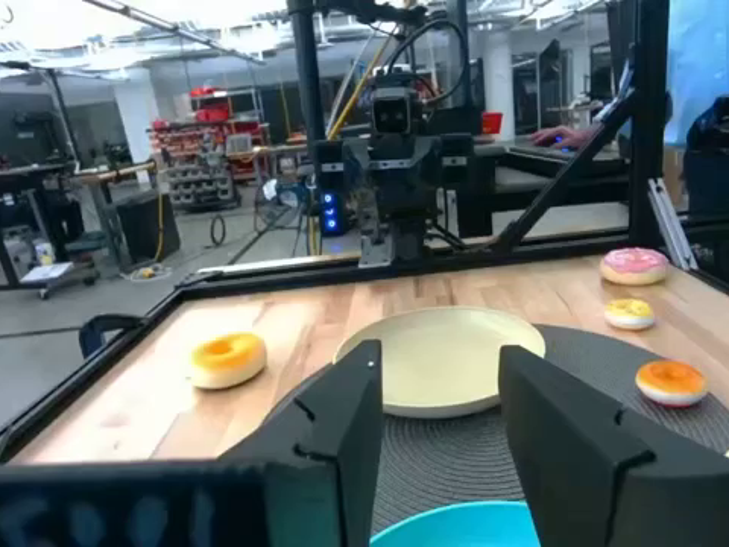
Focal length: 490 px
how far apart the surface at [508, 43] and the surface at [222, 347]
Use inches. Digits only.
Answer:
137.6
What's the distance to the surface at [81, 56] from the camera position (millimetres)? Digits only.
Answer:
4292
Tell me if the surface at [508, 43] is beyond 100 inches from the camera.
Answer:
yes
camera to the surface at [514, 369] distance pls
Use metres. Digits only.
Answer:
0.093
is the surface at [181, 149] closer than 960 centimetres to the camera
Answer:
yes
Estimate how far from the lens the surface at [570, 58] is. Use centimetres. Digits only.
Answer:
337.8
